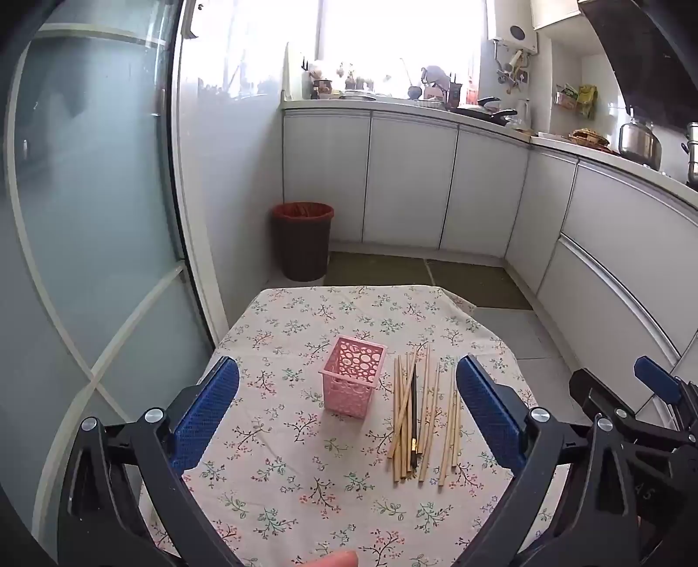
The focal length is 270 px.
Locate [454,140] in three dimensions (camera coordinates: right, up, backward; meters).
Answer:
(0.482, 0.664, -1.033)

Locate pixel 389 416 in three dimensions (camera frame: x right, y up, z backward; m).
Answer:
(0.065, -0.206, -0.387)

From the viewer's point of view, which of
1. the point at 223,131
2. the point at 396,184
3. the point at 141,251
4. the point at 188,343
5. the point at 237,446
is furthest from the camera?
the point at 396,184

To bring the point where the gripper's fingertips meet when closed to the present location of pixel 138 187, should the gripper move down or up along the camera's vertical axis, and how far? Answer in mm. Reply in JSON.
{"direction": "up", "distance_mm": 167}

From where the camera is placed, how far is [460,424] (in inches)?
14.25

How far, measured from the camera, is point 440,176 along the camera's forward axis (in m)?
1.137

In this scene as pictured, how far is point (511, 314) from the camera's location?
3.397ft

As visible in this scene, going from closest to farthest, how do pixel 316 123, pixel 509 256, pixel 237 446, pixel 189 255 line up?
pixel 237 446, pixel 189 255, pixel 316 123, pixel 509 256

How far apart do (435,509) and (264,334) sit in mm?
445

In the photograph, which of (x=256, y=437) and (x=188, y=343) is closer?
(x=256, y=437)

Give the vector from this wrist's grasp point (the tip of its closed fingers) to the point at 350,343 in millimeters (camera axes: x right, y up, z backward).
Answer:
(4, -51, -263)

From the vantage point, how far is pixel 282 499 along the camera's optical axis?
260mm

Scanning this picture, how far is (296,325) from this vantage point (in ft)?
1.822

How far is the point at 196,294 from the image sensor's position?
1.414 ft

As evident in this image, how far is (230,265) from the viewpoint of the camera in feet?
2.608

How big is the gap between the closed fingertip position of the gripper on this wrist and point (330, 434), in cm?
29.2

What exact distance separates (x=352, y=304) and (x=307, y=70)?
150.4 centimetres

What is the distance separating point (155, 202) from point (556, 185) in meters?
1.308

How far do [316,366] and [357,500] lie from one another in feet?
0.822

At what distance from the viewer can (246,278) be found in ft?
3.058

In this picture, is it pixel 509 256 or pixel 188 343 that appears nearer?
pixel 188 343

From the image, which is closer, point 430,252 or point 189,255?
point 189,255

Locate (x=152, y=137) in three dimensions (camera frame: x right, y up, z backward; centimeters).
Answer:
(-27.8, 21.0, -26.0)

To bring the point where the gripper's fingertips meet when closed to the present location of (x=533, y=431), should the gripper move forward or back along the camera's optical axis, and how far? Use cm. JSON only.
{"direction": "back", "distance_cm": 7.2}

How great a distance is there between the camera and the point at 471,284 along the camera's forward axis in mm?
1233

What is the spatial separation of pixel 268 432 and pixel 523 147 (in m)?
1.478

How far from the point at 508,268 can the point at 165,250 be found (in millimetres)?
1516
